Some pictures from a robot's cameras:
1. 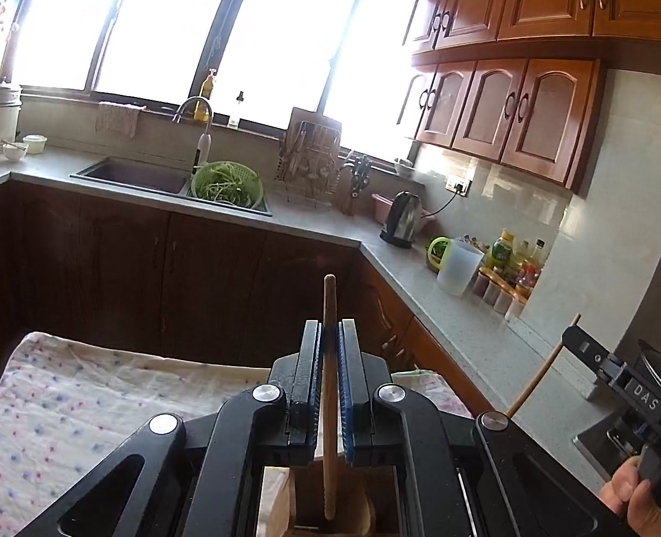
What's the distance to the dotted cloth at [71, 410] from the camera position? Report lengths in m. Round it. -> Roughly 0.3 m from the viewpoint.
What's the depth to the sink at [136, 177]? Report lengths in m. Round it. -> About 1.2 m from the camera.
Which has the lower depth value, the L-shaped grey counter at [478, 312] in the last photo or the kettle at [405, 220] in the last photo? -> The L-shaped grey counter, it seems.
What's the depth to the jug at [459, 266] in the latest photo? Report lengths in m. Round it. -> The jug at [459, 266] in the latest photo sits about 1.0 m away.
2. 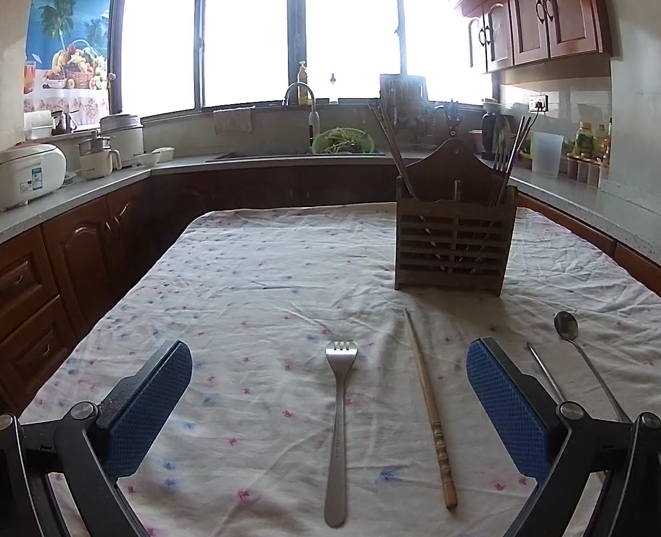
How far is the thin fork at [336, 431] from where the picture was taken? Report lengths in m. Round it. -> Maybe 0.2 m.
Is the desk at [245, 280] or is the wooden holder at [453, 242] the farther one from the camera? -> Looks like the desk.
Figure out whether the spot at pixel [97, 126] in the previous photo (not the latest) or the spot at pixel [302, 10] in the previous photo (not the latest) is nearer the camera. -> The spot at pixel [97, 126] in the previous photo (not the latest) is nearer the lens.
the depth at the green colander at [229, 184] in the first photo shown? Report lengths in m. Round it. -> About 1.3 m.
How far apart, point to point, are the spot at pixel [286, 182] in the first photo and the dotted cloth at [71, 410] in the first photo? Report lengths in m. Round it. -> Estimated: 1.4 m.
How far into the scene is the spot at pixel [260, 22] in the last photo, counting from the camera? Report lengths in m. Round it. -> The camera is 1.7 m from the spot at pixel [260, 22] in the last photo.
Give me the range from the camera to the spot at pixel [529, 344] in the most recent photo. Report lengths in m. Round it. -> Close to 0.3 m.
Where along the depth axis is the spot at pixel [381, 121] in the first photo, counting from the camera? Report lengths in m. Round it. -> Maybe 1.8 m.
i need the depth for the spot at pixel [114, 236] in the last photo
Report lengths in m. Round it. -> 1.1 m or so.
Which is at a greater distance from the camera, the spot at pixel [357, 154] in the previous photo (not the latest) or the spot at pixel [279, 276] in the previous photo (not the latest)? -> That's the spot at pixel [357, 154] in the previous photo (not the latest).
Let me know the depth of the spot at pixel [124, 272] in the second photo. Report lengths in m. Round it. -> Close to 1.2 m.
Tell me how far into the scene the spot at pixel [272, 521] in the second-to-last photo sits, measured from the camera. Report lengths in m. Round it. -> About 0.3 m.
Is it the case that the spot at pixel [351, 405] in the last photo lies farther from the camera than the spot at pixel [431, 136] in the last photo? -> No.
